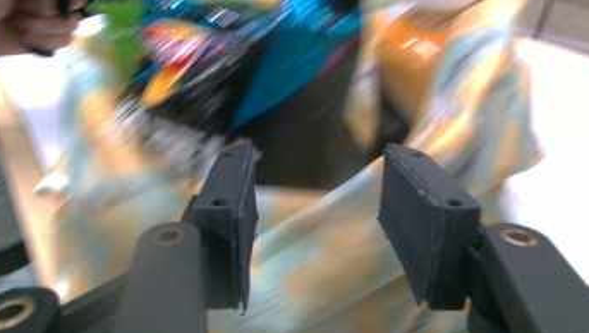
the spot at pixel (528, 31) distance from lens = 1374 mm
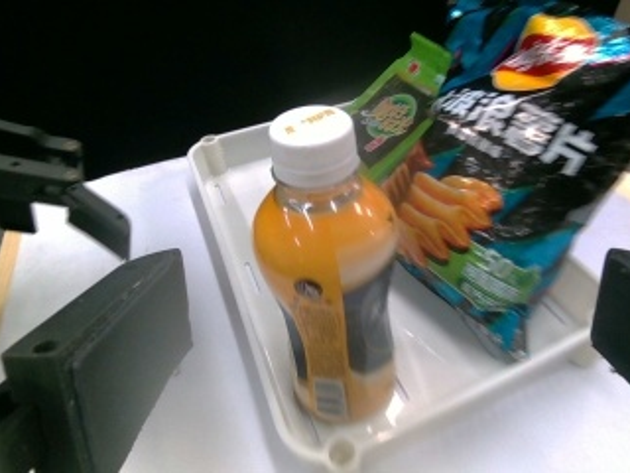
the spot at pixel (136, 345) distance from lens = 73 mm
